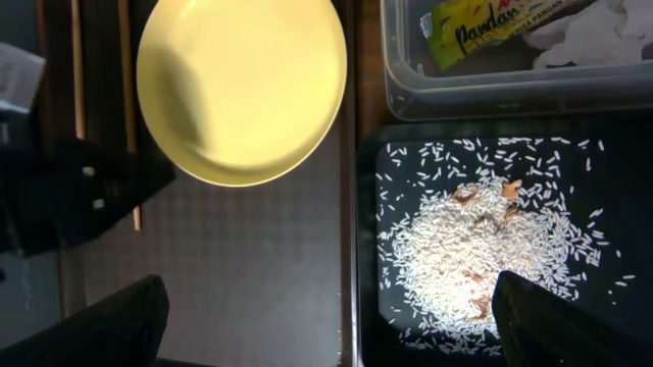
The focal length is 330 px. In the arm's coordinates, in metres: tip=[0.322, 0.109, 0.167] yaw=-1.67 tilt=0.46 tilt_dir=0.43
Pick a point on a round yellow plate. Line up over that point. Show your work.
Round yellow plate: at (241, 67)
Where the gripper would land: (378, 218)
Error right in the picture ≈ -0.117 m
Error up in the picture ≈ 0.126 m
Picture right, in the arm's axes = (cos(yaw), sin(yaw)) = (cos(-1.67), sin(-1.67)) = (-0.099, -0.995)
Picture up, in the arm's axes = (-sin(yaw), cos(yaw)) = (0.995, -0.099)
Move = error right · picture right + error up · picture up = -0.117 · (-0.099, -0.995) + 0.126 · (0.995, -0.099) = (0.137, 0.104) m
New position = tip + move = (0.322, 0.109) + (0.137, 0.104) = (0.459, 0.213) m
Distance to move = √(0.137² + 0.104²) = 0.172 m
Already lined up (within 0.02 m)? 0.172 ≥ 0.02, so no
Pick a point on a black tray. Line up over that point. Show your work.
Black tray: at (610, 188)
Where the gripper would land: (378, 218)
Error right in the picture ≈ 0.158 m
Error up in the picture ≈ 0.027 m
Picture right, in the arm's axes = (cos(yaw), sin(yaw)) = (cos(-1.67), sin(-1.67)) = (-0.099, -0.995)
Picture up, in the arm's axes = (-sin(yaw), cos(yaw)) = (0.995, -0.099)
Move = error right · picture right + error up · picture up = 0.158 · (-0.099, -0.995) + 0.027 · (0.995, -0.099) = (0.011, -0.160) m
New position = tip + move = (0.322, 0.109) + (0.011, -0.160) = (0.333, -0.051) m
Distance to move = √(0.011² + (-0.160)²) = 0.160 m
Already lined up (within 0.02 m)? 0.160 ≥ 0.02, so no
